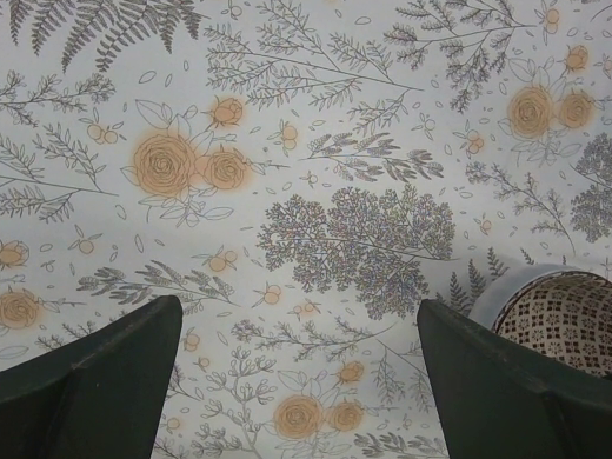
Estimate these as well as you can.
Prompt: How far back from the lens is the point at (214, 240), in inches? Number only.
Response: 13.0

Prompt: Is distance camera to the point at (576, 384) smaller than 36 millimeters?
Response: No.

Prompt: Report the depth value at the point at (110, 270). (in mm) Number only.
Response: 319

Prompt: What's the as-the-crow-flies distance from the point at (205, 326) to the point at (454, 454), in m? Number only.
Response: 0.253

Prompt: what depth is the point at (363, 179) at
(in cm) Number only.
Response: 34.6

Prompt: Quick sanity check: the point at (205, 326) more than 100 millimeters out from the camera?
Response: Yes.

